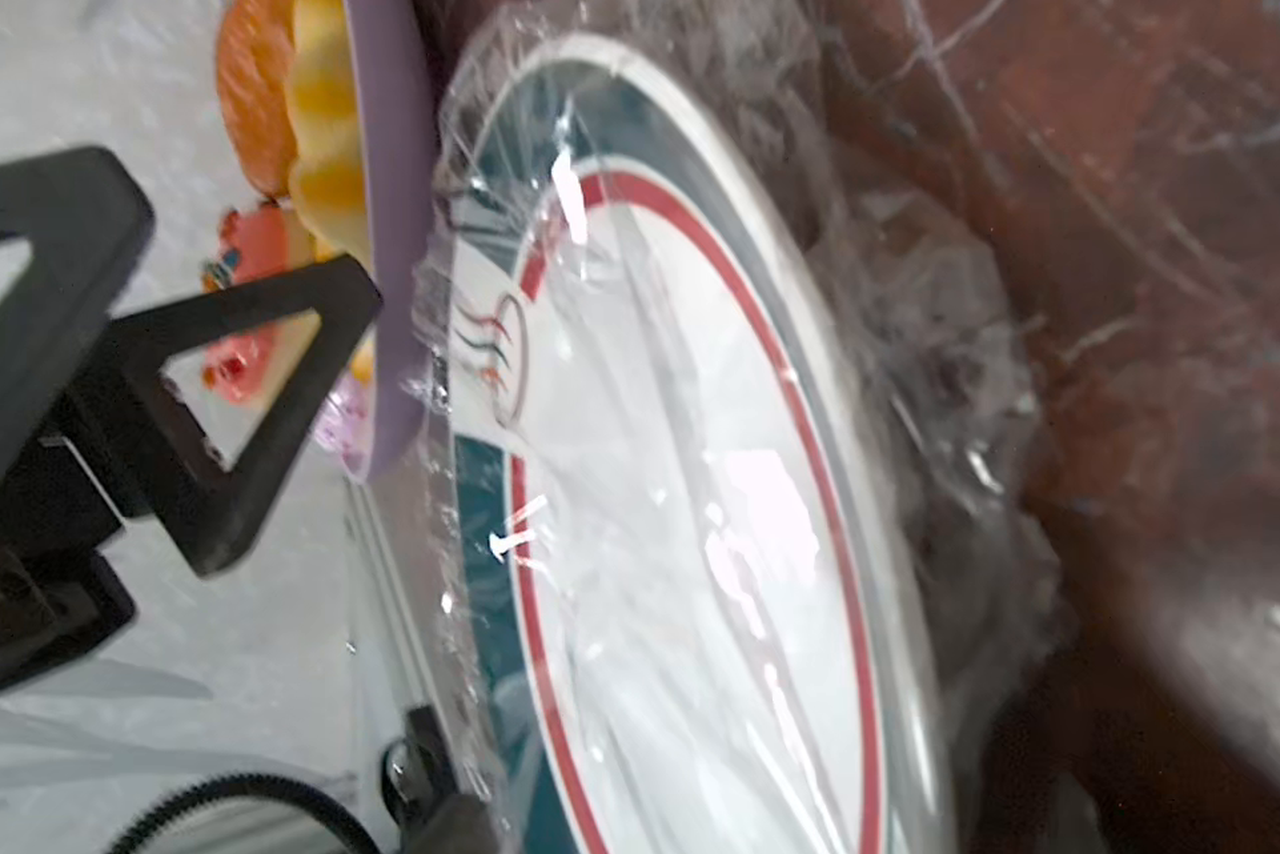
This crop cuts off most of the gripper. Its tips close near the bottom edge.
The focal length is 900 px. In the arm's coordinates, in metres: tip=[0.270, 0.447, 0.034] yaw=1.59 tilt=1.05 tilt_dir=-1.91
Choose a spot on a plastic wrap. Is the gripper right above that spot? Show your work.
Plastic wrap: at (745, 610)
Spot straight below the gripper: (884, 782)
Error right in the picture ~ -0.033 m
Error up in the picture ~ 0.006 m
Picture right, in the arm's axes = (cos(yaw), sin(yaw)) = (cos(1.59), sin(1.59)) = (-0.019, 1.000)
Picture up, in the arm's axes = (-sin(yaw), cos(yaw)) = (-1.000, -0.019)
Move = error right * picture right + error up * picture up = -0.033 * (-0.019, 1.000) + 0.006 * (-1.000, -0.019) = (-0.005, -0.033) m
Target = tip + move = (0.270, 0.447) + (-0.005, -0.033) = (0.265, 0.414) m
Distance to move = sqrt((-0.005)**2 + (-0.033)**2) = 0.033 m
Lined up (within 0.02 m)? 0.033 >= 0.02, so no
